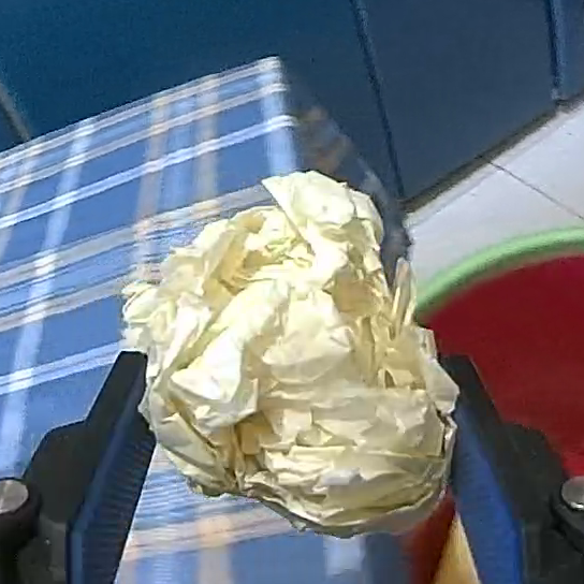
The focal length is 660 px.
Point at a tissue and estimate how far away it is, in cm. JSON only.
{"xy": [296, 388], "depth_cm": 9.5}
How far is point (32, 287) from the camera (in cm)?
36.1
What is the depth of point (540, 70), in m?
1.118
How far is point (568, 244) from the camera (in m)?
0.302
